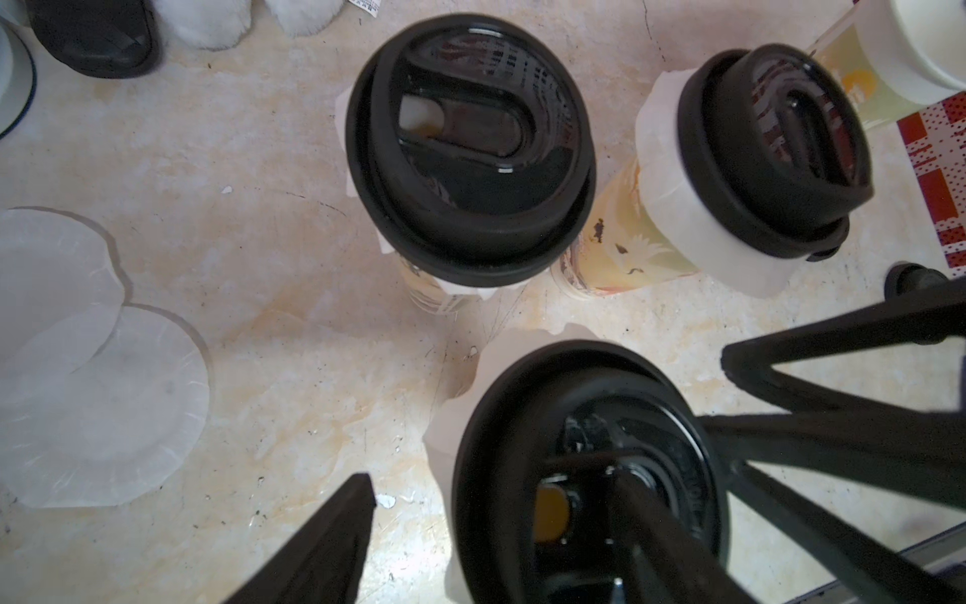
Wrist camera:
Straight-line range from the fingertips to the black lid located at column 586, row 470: 28 millimetres.
